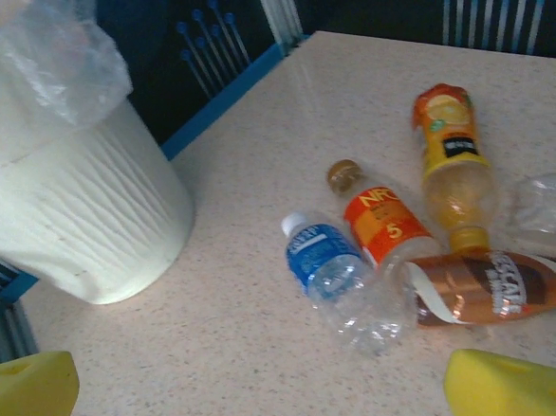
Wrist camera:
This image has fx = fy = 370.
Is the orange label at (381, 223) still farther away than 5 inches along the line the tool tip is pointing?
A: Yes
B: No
A
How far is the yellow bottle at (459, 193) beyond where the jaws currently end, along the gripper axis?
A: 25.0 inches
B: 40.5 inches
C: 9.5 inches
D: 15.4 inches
C
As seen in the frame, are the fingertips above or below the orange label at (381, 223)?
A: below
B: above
A
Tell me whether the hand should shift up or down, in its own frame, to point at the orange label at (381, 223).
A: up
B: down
B
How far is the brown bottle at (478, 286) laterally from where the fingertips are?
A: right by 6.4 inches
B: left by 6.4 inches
A
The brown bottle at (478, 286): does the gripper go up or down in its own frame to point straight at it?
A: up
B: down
B
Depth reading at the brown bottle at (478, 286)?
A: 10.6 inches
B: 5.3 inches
A
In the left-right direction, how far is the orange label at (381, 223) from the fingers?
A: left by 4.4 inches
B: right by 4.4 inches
B
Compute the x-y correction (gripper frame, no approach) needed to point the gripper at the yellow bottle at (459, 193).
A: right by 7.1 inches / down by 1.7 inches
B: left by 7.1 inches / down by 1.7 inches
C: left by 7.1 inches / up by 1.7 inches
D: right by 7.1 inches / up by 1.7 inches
A
